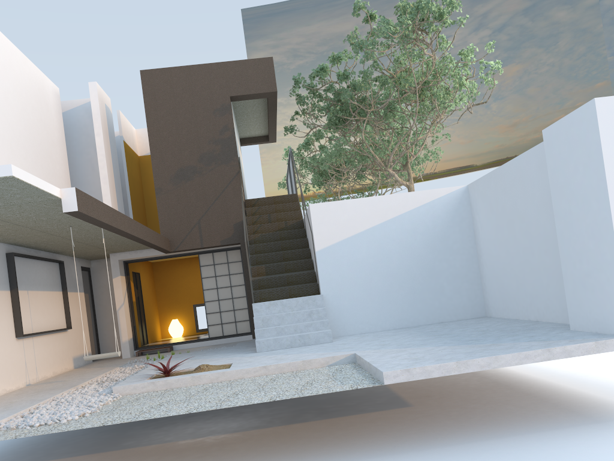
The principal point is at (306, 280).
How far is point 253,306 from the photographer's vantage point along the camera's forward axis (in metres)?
8.53

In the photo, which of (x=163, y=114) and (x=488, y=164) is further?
(x=488, y=164)

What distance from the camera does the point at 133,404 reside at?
543 centimetres

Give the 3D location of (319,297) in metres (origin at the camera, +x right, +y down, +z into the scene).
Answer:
(0.20, 0.27, 8.60)

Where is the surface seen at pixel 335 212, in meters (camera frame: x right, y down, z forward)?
(0.47, -1.14, 8.83)

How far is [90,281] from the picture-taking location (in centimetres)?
1167

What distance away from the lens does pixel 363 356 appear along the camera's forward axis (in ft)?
19.6

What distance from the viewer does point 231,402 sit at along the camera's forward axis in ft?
15.9

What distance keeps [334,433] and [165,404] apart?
5.97 ft

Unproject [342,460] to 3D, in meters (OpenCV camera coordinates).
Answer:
(0.32, 1.63, 4.79)

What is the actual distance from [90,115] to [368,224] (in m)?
7.14

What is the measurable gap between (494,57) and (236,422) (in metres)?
19.4

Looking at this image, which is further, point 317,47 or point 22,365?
point 317,47

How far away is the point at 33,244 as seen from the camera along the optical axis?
8455mm

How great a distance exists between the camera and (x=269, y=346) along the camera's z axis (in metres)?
7.93

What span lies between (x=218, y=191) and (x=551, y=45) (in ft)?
51.4

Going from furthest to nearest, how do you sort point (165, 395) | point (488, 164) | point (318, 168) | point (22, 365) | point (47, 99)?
point (488, 164), point (318, 168), point (47, 99), point (22, 365), point (165, 395)

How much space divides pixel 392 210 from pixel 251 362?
3.72 m

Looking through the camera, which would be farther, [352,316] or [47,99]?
[47,99]

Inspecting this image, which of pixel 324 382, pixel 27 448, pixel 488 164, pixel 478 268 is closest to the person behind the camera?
pixel 324 382

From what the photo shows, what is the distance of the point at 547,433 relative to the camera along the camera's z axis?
189 inches

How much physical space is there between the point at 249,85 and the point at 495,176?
5.62 metres

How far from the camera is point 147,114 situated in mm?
10798
